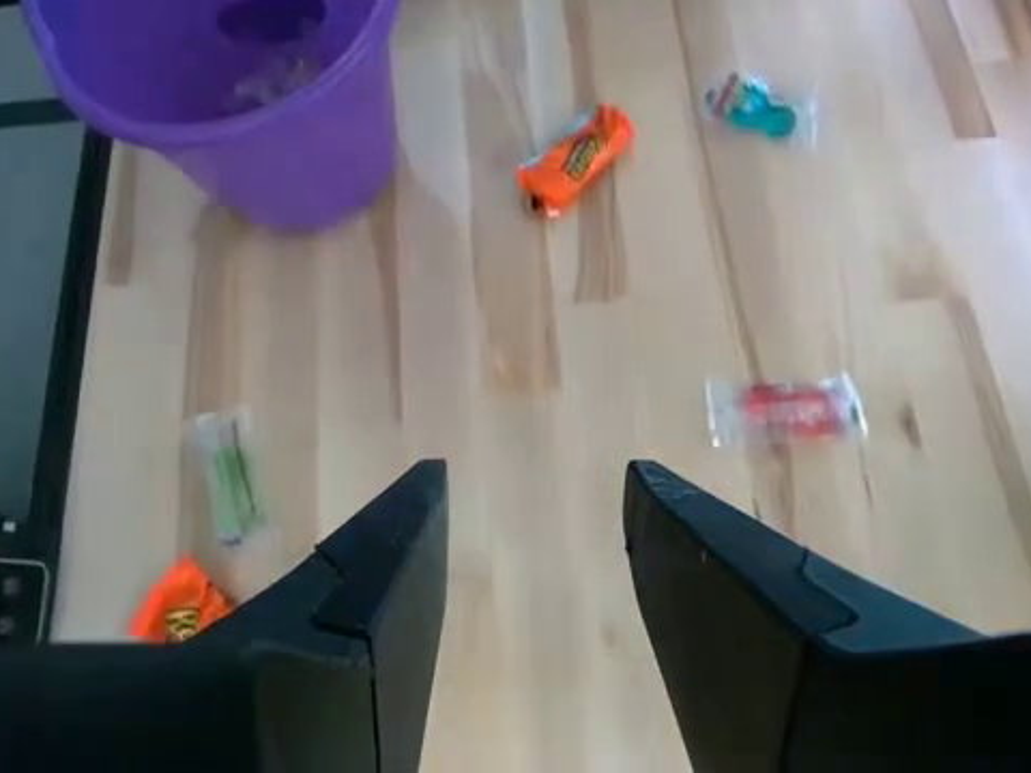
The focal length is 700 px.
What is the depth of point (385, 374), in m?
0.38
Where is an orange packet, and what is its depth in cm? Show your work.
Location: (557, 174)
Edges: (526, 200), (628, 118)
Span in the image = sqrt((628 - 526)^2 + (200 - 118)^2) = 131 px
True span ≈ 8.0 cm
Depth = focal length * true span / span in the image = 700 * 8.0 / 131 = 42.7 cm
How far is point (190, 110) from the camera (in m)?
0.39
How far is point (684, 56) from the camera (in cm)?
43.6
